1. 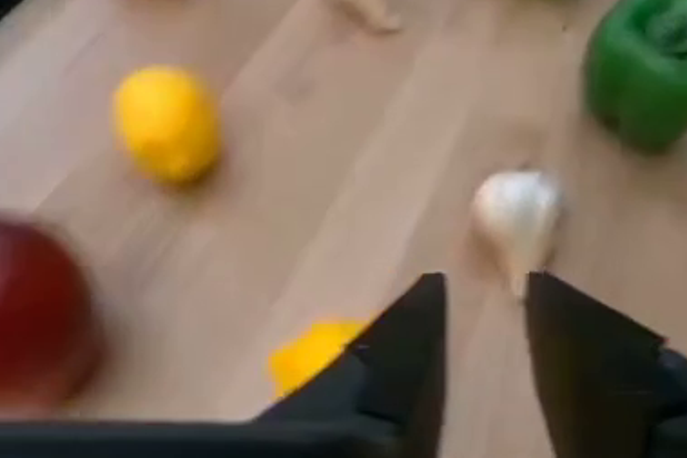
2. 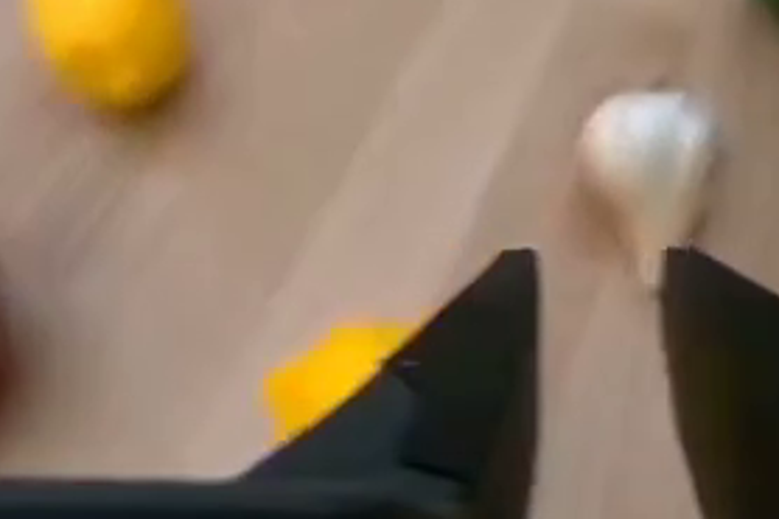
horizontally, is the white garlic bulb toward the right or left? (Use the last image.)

Right

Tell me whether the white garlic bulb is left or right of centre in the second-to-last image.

Right

